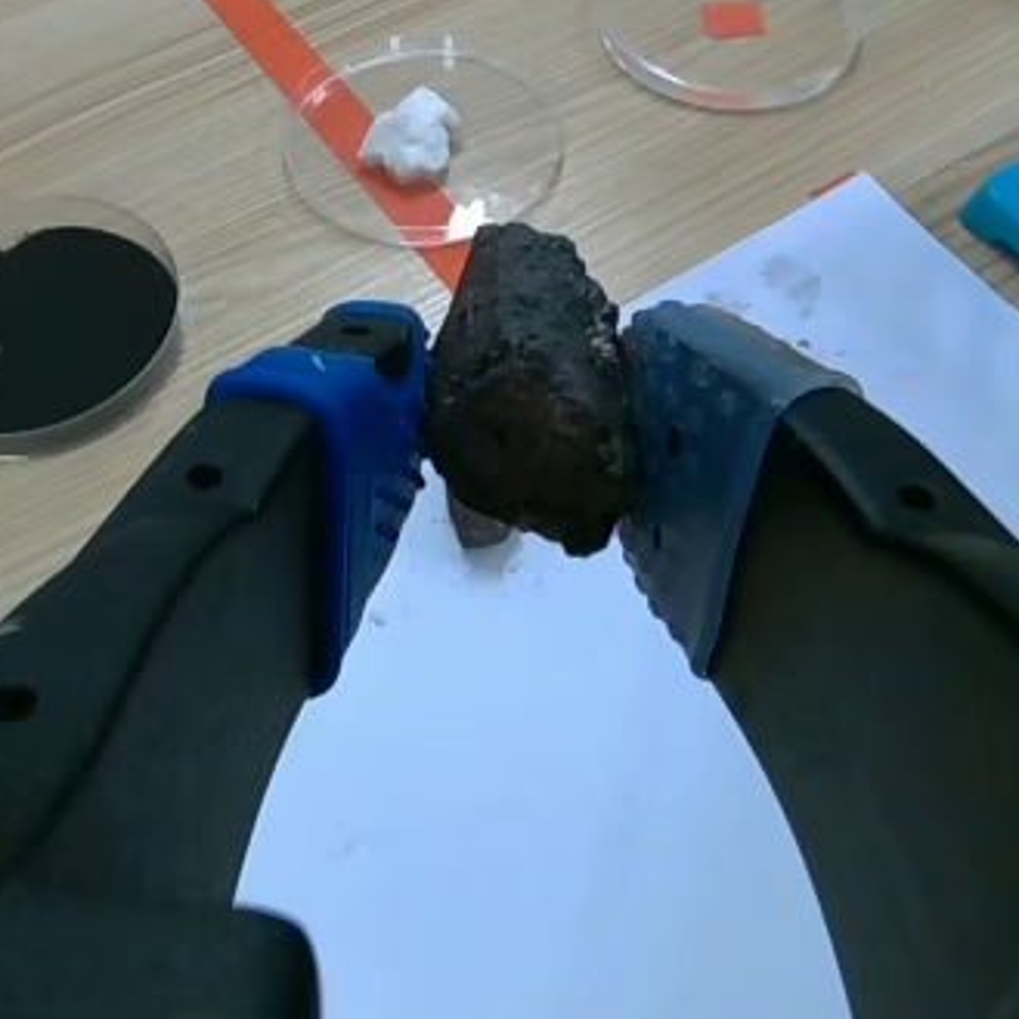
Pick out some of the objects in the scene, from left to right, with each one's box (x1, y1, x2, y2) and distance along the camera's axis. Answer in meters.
- clear petri dish: [282, 34, 564, 248], 0.400 m
- white chunk: [359, 87, 461, 183], 0.387 m

